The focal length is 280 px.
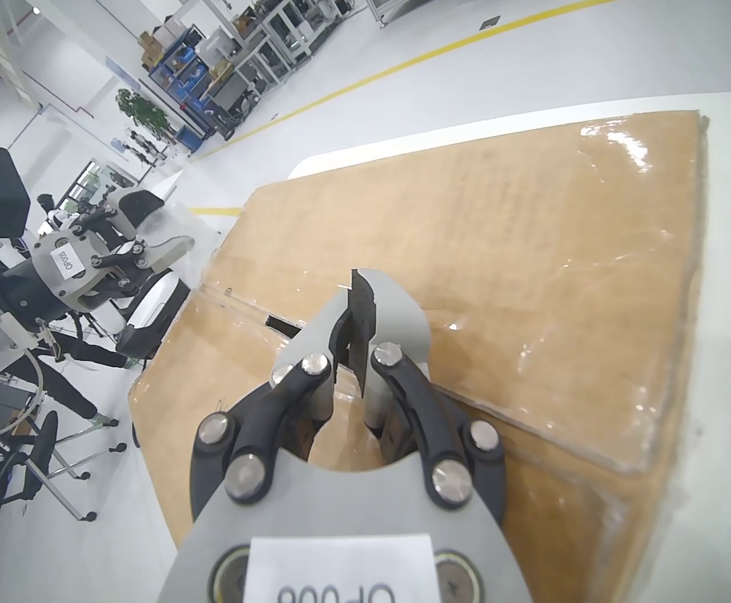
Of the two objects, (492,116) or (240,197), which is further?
(240,197)

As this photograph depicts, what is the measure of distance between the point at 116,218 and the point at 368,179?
27.0 cm

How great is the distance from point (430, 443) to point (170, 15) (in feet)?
23.247

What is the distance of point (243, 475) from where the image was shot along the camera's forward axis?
0.183 feet

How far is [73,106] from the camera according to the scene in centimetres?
484.6

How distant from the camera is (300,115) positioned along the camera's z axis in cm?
288.4

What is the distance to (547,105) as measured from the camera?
1.085 meters

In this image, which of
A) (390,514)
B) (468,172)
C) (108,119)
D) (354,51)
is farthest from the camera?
(108,119)

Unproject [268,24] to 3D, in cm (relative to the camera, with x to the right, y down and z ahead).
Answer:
(-129.9, -397.5, 376.1)

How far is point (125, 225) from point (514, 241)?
0.351 meters

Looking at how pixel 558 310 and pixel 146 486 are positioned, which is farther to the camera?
pixel 146 486

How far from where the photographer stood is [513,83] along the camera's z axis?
49.72 inches

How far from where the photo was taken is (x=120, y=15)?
384.8cm

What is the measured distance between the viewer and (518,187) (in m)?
0.113

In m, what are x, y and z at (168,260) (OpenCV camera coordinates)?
(-0.178, -0.030, 0.255)

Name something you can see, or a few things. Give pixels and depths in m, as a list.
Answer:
- box (514, 239): 0.106 m

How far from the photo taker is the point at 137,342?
168.1 centimetres

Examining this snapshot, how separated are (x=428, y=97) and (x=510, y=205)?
1952mm
